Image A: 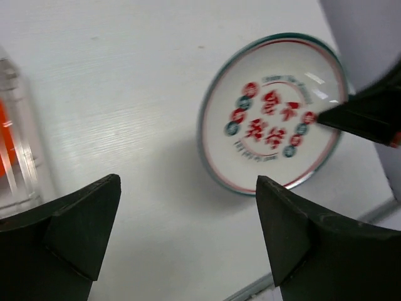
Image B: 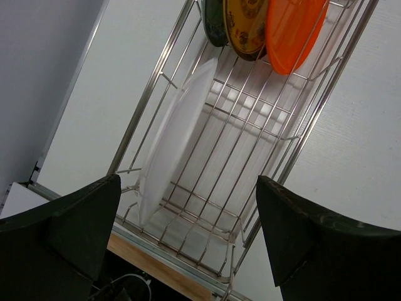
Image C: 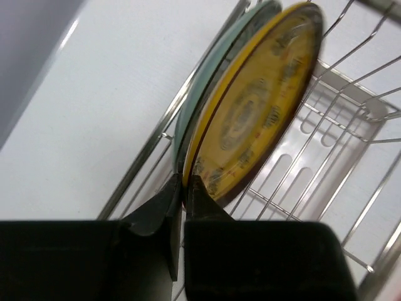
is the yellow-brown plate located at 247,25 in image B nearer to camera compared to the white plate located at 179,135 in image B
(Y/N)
N

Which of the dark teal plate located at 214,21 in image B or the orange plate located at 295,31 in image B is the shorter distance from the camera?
the dark teal plate

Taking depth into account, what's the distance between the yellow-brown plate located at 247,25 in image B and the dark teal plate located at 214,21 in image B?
around 51 millimeters

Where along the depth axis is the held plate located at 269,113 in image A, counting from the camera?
around 310 millimeters

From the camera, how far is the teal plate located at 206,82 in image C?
around 125 millimeters

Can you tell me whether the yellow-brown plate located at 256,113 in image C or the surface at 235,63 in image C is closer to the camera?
the surface at 235,63 in image C

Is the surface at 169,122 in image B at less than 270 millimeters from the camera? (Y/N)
Y

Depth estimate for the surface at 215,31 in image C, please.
around 307 millimeters

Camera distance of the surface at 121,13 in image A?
around 460 millimeters

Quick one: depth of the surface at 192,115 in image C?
around 128 millimeters

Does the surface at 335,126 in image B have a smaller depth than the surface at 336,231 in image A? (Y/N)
N

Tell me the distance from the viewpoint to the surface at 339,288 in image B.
around 66 millimeters

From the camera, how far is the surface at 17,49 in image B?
around 370 millimeters

